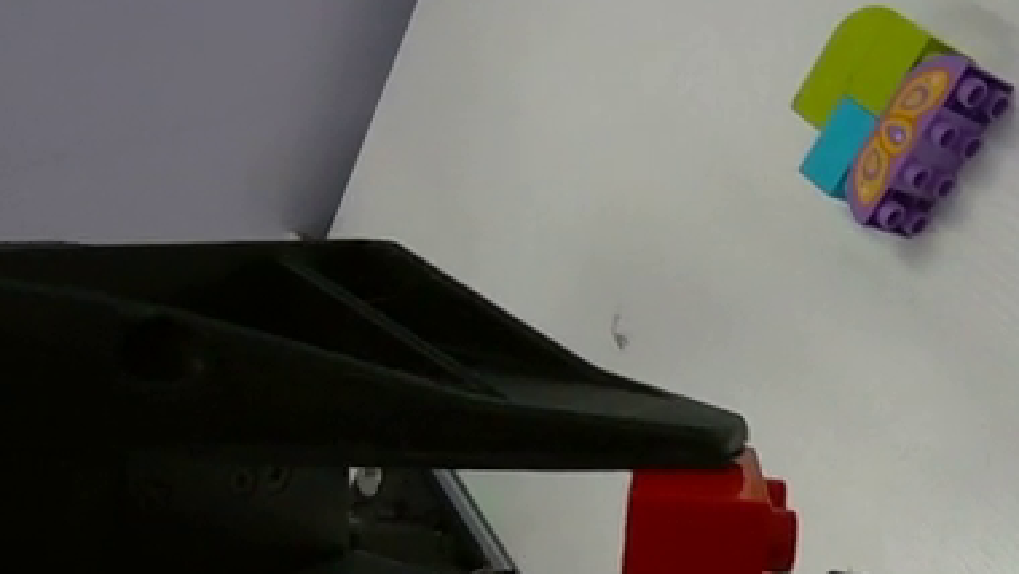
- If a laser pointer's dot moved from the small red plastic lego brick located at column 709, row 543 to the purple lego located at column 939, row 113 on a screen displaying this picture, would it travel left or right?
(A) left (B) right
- B
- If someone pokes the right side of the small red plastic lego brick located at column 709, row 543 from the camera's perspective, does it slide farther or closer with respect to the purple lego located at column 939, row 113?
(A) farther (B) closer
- A
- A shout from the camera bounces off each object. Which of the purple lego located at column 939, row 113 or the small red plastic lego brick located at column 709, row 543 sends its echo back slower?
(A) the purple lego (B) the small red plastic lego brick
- A
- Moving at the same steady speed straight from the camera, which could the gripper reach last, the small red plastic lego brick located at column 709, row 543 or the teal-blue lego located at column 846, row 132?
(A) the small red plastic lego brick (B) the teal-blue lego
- B
